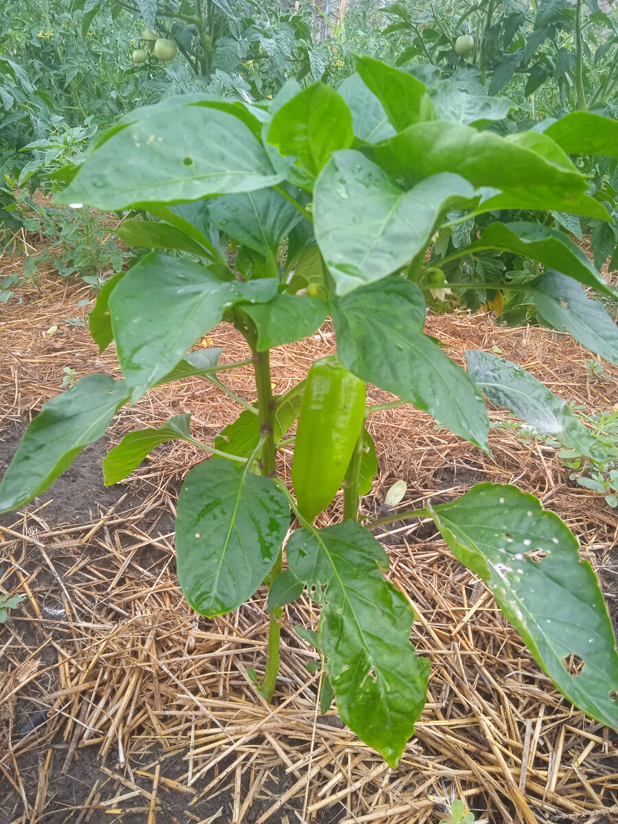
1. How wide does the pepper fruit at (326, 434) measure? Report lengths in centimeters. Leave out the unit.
3.7
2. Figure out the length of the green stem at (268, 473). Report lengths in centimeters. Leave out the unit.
22.6
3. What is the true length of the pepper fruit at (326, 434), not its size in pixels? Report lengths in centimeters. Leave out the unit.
9.7
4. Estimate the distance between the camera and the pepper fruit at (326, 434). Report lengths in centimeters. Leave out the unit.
42.3
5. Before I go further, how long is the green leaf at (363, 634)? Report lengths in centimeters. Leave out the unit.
14.5
